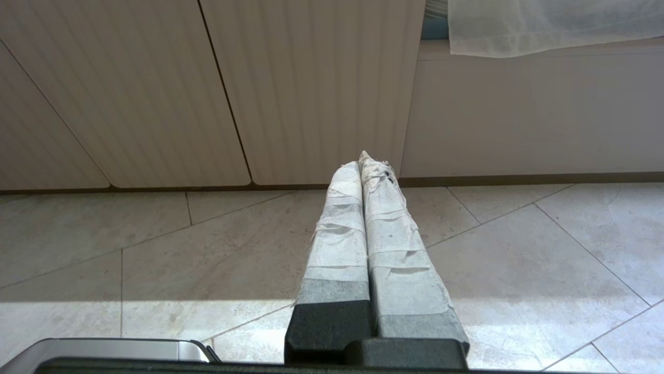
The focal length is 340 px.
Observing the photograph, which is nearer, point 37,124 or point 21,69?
point 21,69

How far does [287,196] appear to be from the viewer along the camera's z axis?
3.212ft

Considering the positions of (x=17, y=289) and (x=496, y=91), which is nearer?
(x=496, y=91)

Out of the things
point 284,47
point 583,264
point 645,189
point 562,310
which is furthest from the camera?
point 645,189

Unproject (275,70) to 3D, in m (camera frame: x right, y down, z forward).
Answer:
(-0.122, -0.248, 0.692)

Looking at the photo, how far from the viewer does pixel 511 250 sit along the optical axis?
0.82 metres

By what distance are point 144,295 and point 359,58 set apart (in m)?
0.73

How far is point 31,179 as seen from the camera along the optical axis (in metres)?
0.95

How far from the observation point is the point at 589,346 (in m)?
0.67

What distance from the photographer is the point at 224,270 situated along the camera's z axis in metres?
0.82

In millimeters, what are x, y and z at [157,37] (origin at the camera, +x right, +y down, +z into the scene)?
(-342, -295, 639)

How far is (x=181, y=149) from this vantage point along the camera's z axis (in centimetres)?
85.4

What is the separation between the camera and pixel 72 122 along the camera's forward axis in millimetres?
793

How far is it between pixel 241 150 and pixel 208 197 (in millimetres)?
226

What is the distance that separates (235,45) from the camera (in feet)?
2.14

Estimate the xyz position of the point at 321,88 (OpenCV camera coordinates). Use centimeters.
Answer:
(-2.6, -21.9, 72.2)

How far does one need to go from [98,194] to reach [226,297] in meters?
0.59

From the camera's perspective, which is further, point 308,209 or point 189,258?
point 308,209

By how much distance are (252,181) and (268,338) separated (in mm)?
443

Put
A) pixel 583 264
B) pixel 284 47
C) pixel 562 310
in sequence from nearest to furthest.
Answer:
pixel 284 47, pixel 562 310, pixel 583 264

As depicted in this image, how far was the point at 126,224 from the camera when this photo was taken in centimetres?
93.1

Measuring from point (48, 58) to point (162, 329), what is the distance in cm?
61.3

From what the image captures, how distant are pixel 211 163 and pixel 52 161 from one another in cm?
43.6
